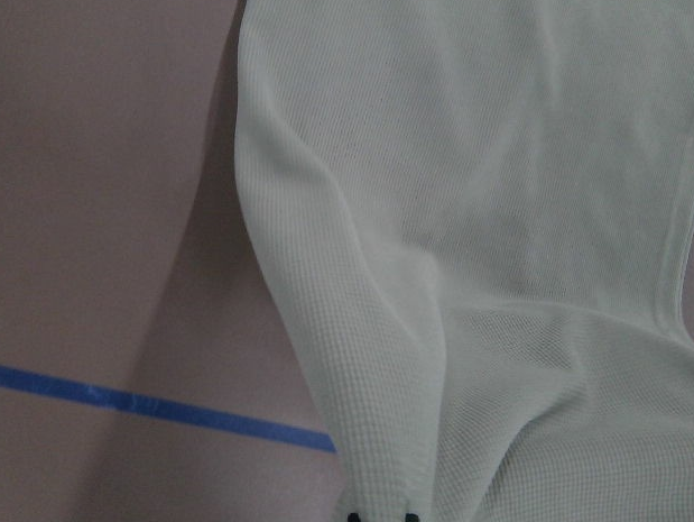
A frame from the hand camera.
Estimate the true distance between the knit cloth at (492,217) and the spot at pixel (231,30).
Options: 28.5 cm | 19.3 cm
19.3 cm
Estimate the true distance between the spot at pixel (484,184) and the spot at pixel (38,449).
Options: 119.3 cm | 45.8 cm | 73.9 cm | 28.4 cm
28.4 cm
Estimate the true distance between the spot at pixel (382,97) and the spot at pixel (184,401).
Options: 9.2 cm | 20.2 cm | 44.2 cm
20.2 cm
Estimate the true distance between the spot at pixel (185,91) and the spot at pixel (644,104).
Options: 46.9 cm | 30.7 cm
30.7 cm
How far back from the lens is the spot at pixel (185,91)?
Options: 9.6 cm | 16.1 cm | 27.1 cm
27.1 cm
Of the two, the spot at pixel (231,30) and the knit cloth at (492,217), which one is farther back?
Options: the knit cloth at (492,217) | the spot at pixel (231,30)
the knit cloth at (492,217)
